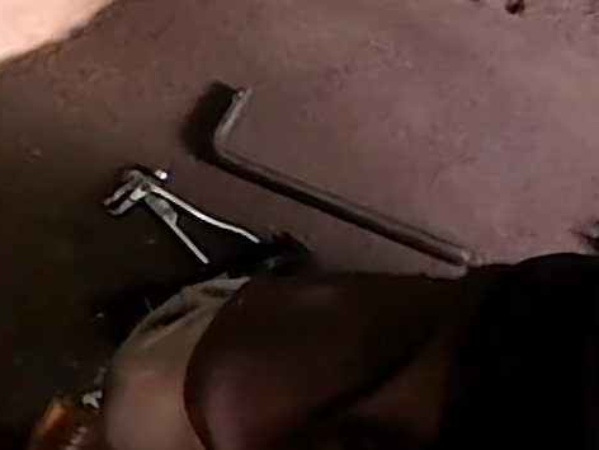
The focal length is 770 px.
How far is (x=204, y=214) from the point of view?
1063 millimetres

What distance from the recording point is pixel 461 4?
1302 millimetres

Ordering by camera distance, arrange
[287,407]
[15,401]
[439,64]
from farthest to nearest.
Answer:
1. [439,64]
2. [15,401]
3. [287,407]

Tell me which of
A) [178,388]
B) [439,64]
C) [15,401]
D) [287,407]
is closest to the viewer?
[287,407]

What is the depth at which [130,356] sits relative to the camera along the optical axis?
2.254 ft

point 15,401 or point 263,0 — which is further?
point 263,0

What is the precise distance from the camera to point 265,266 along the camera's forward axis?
1.01 m

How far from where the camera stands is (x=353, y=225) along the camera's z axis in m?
1.03

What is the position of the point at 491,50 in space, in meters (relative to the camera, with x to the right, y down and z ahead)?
(0.293, -0.266, 1.174)

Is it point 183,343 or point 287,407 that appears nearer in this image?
point 287,407

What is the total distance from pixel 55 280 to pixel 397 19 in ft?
2.19

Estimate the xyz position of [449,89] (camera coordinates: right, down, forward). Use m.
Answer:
(0.219, -0.197, 1.122)

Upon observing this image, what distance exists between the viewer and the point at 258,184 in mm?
1072

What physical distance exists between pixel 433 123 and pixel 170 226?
396 millimetres

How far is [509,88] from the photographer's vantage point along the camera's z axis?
1122mm

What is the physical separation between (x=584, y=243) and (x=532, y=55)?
32.8cm

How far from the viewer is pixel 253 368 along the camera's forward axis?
2.038 feet

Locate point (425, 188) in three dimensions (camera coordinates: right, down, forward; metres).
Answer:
(0.172, -0.049, 1.051)

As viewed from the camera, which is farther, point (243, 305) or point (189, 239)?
point (189, 239)

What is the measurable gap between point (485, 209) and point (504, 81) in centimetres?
21.4

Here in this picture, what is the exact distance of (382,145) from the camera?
108.6 cm

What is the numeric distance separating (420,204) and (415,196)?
13mm

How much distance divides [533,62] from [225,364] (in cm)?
74.2
